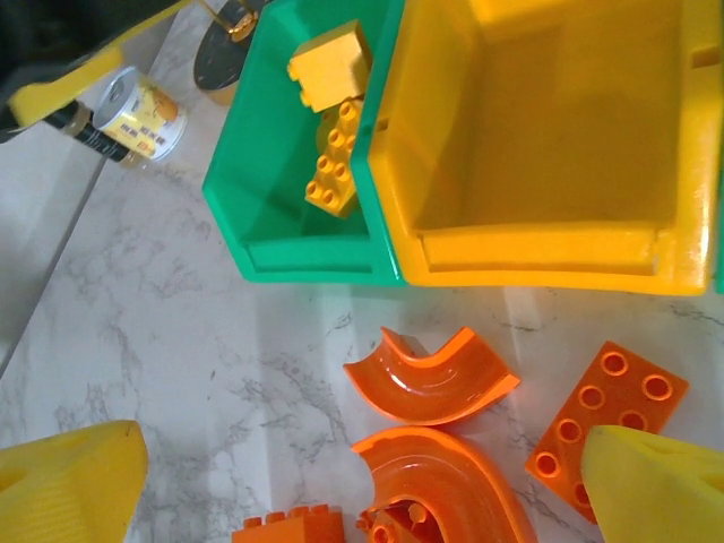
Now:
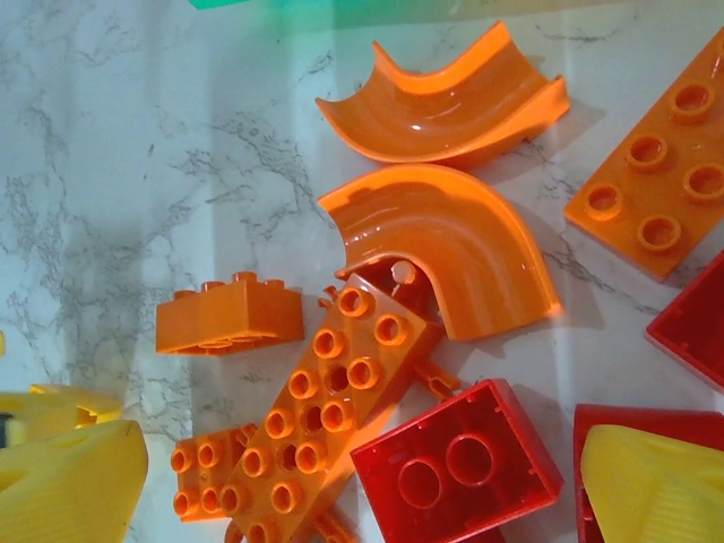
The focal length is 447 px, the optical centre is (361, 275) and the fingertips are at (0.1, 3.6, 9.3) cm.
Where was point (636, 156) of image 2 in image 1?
[564, 436]
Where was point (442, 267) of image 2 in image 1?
[445, 512]
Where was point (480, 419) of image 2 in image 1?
out of view
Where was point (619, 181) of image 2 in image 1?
[556, 452]
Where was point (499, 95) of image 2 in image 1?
[473, 375]
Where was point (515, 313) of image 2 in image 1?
out of view
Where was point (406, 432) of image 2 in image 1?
out of view
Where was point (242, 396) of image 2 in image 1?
out of view
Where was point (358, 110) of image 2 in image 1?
[373, 372]
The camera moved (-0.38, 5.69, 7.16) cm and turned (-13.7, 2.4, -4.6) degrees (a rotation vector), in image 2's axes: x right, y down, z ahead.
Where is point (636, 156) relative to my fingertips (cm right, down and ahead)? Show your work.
Same point in image 1: (564, 436)
Lens distortion: small
Without the rotation = (564, 436) rotated by (13.7, -2.4, 4.6) degrees = (523, 335)
Shift in y = 335 − 156 = 179 px
Pixels from centre = 335 − 275 = 60 px
Depth = (focal length × move down − pixels from centre × move ahead) ÷ shift = (447 × 5.69 − 60 × 7.16) ÷ 179 = (2543.43 − 429.6) ÷ 179 = 2113.83 ÷ 179 = 11.8 cm
Right of the camera = (x − centre x) × depth ÷ focal length = (636 − 361) × 11.8 ÷ 447 = 7.3 cm
Down from the camera = (y − centre y) × depth ÷ focal length = (156 − 275) × 11.8 ÷ 447 = -3.1 cm
Offset = (right, down, depth) − fingertips = (7.3, -3.1, 11.8) − (0.1, 3.6, 9.3) = (7.2, -6.7, 2.5) cm
Would closing now pinch that exact spot? no
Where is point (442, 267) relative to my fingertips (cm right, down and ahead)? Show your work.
Same point in image 1: (445, 512)
Lens distortion: small
Without the rotation = (445, 512) rotated by (13.7, -2.4, 4.6) degrees = (406, 392)
Shift in y = 392 − 267 = 125 px
Pixels from centre = 392 − 275 = 117 px
Depth = (focal length × move down − pixels from centre × move ahead) ÷ shift = (447 × 5.69 − 117 × 7.16) ÷ 125 = (2543.43 − 837.72) ÷ 125 = 1705.71 ÷ 125 = 13.6 cm
Right of the camera = (x − centre x) × depth ÷ focal length = (442 − 361) × 13.6 ÷ 447 = 2.5 cm
Down from the camera = (y − centre y) × depth ÷ focal length = (267 − 275) × 13.6 ÷ 447 = -0.2 cm
Offset = (right, down, depth) − fingertips = (2.5, -0.2, 13.6) − (0.1, 3.6, 9.3) = (2.4, -3.8, 4.3) cm
Would closing now pinch that exact spot? no
